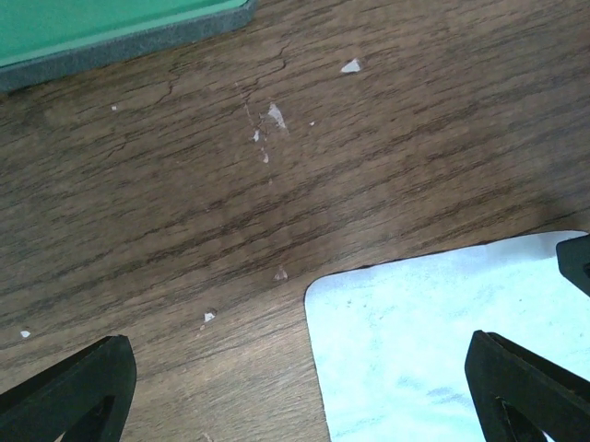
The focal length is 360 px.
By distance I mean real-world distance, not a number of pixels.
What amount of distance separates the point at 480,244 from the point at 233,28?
13.7 centimetres

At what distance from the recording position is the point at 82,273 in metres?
0.138

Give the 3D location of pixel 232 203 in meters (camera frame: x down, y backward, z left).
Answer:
(-0.008, -0.144, 0.026)

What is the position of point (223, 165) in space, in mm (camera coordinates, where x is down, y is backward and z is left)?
(-23, -142, 30)

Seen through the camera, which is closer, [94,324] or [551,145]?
[94,324]

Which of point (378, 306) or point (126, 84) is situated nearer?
point (126, 84)

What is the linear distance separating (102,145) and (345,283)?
11.0cm

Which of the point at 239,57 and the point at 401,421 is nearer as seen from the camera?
the point at 239,57

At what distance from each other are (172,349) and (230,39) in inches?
4.91

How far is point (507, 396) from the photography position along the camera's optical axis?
3.05 inches

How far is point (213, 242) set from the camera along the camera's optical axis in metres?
0.144

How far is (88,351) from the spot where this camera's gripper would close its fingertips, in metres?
0.050

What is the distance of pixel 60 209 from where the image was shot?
0.443 ft

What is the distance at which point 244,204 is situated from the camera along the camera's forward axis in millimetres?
145

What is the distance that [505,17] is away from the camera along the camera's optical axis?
6.05 inches

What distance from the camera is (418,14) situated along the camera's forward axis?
0.148 metres

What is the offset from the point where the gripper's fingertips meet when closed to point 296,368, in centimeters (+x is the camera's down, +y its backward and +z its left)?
(2.7, -5.8, 0.2)

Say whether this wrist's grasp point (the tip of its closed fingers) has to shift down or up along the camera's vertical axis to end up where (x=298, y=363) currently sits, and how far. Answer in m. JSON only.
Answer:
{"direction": "down", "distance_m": 0.024}

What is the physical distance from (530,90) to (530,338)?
0.372ft

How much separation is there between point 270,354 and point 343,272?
0.046 meters

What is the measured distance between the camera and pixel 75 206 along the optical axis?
0.136 m

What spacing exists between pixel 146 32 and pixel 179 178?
51 mm

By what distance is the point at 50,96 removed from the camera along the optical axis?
131 mm

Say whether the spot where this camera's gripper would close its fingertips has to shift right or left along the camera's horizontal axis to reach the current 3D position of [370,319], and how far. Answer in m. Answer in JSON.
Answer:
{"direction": "right", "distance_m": 0.030}

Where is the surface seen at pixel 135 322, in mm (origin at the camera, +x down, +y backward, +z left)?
(39, -142, 65)
